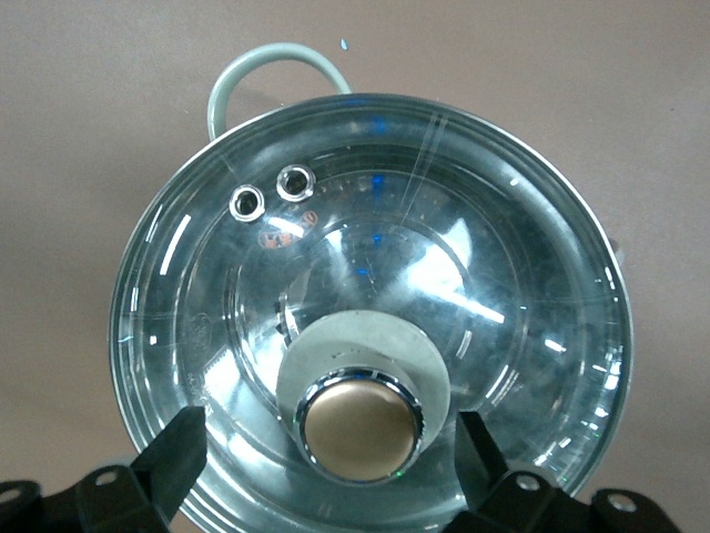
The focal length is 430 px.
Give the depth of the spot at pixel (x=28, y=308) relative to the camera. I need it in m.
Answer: 0.355 meters
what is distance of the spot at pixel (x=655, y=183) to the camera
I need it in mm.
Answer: 306 millimeters
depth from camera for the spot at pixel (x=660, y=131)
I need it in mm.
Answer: 300 millimeters
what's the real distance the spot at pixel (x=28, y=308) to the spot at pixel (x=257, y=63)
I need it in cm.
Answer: 30.7 centimeters
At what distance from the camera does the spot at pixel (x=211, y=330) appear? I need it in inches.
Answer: 9.0 inches
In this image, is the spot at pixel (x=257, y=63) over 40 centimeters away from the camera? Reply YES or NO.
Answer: NO
